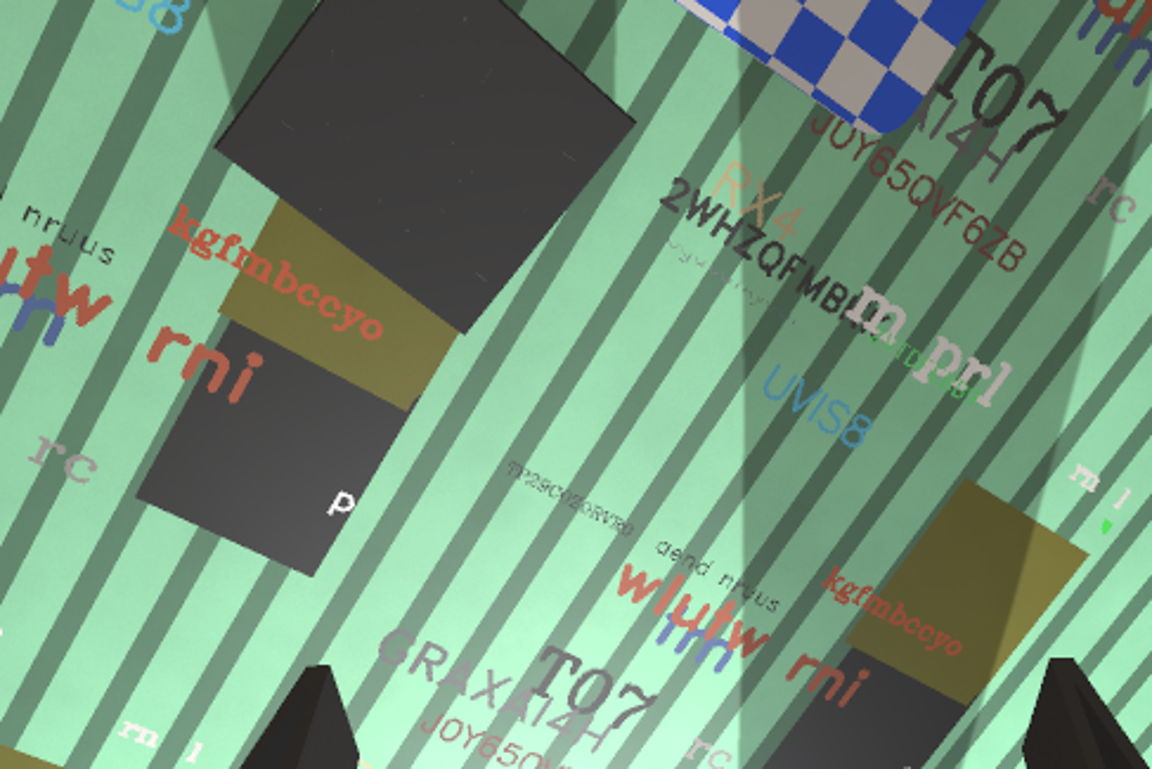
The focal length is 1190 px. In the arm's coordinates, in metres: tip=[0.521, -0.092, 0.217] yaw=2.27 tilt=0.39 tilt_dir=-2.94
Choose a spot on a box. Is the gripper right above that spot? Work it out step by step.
Box: at (424, 126)
Spot straight below the gripper: (528, 258)
Offset right in the image ≈ -0.026 m
Offset up in the image ≈ 0.042 m
Image right, in the arm's axes = (cos(yaw), sin(yaw)) = (cos(2.27), sin(2.27)) = (-0.644, 0.765)
Image up, in the arm's axes = (-sin(yaw), cos(yaw)) = (-0.765, -0.644)
Move = offset right × image right + offset up × image up = -0.026 × (-0.644, 0.765) + 0.042 × (-0.765, -0.644) = (-0.015, -0.047) m
Target = tip + move = (0.521, -0.092) + (-0.015, -0.047) = (0.506, -0.139) m
Length of the move = √((-0.015)² + (-0.047)²) = 0.049 m
Lined up (within 0.02 m)? 0.049 ≥ 0.02, so no
